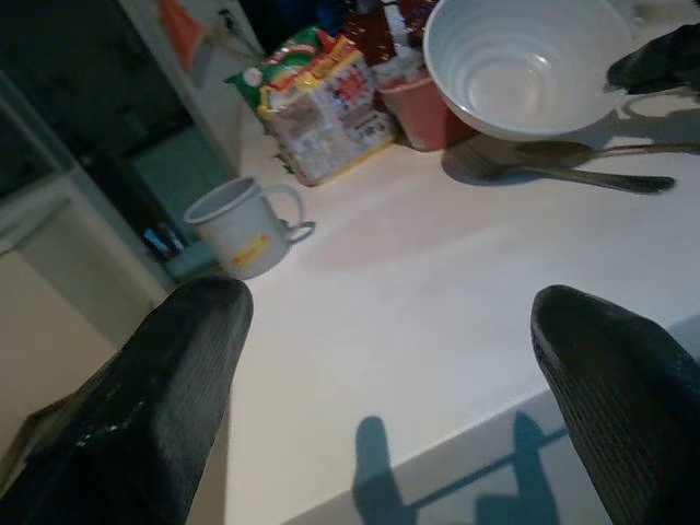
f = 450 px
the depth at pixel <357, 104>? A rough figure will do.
about 55 cm
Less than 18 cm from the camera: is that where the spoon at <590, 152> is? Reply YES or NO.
NO
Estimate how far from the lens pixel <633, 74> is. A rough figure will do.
about 31 cm
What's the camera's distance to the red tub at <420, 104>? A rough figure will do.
about 47 cm
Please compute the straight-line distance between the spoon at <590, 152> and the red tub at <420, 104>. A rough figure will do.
about 18 cm
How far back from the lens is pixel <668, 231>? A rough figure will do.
about 26 cm
